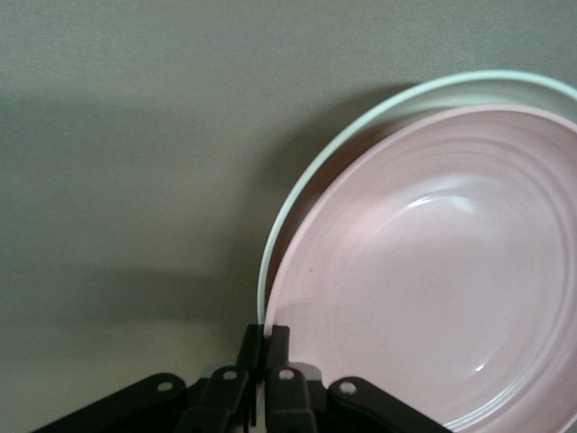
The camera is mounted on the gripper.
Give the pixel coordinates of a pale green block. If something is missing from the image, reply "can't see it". can't see it
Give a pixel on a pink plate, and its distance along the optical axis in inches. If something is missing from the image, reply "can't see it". 431,274, 7.1 inches
